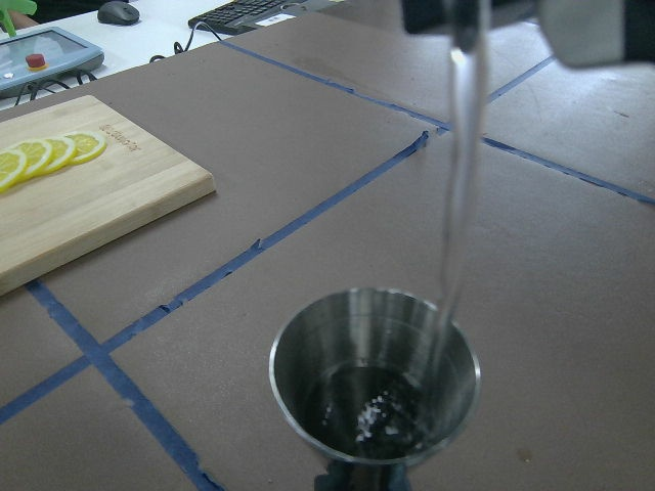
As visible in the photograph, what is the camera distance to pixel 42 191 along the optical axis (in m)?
0.39

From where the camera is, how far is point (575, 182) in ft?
1.39

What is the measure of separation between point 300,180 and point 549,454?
0.942ft

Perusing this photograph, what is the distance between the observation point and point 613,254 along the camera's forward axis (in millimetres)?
353

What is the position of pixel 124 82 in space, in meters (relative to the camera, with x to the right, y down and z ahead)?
(-0.256, -0.208, 0.597)

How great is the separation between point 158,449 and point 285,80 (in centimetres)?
47.8

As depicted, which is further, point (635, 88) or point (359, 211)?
point (635, 88)

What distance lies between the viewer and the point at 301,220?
38.8 cm

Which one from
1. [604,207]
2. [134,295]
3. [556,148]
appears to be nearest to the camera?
[134,295]

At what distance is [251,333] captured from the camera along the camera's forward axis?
30.0 centimetres

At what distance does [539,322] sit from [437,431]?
0.15 m

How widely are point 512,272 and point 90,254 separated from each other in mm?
310

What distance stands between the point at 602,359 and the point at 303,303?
18.6 cm

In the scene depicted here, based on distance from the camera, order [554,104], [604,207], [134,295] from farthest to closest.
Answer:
1. [554,104]
2. [604,207]
3. [134,295]

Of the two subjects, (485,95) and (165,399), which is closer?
(165,399)

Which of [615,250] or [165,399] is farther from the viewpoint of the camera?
[615,250]

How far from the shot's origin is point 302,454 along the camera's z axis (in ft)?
0.79

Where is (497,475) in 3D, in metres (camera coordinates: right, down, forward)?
(0.083, 0.112, 0.234)

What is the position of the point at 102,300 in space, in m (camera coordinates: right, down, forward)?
(-0.153, 0.035, 0.322)

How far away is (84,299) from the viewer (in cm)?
32.3

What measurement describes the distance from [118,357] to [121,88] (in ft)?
1.36

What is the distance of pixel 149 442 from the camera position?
24.8 cm

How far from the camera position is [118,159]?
0.43m
